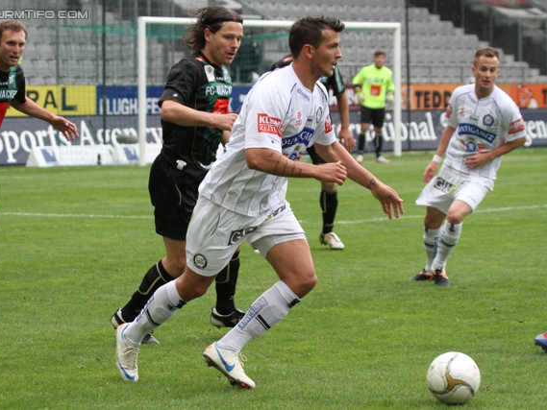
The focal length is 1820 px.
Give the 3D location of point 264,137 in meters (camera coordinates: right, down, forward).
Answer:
(-0.04, -0.33, 8.88)

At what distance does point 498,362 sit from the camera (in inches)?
416

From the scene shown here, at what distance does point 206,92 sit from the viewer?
463 inches

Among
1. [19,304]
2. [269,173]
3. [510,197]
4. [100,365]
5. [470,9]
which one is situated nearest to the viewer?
[269,173]

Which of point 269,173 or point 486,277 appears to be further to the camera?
point 486,277

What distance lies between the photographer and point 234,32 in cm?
1151

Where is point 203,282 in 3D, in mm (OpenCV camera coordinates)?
(-378, 420, 9787)

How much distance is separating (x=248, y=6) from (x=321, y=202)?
36.1 m

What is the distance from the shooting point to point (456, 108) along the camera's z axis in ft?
54.0

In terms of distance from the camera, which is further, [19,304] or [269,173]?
[19,304]

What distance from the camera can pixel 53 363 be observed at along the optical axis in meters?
10.7

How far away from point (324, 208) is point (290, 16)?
3906cm

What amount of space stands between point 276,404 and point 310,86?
1698 mm

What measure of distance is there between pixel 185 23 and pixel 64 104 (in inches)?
164

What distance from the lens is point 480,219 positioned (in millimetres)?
24266

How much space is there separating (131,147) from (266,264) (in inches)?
977

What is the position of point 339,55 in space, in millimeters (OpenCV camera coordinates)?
(344, -777, 9408)

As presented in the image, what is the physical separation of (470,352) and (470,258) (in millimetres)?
7471

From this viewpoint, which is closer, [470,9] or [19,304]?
[19,304]

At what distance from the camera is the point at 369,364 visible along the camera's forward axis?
34.7 feet

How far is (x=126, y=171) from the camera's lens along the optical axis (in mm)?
38358

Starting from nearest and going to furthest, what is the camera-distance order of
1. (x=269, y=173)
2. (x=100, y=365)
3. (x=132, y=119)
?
1. (x=269, y=173)
2. (x=100, y=365)
3. (x=132, y=119)

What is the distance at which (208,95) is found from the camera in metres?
11.8
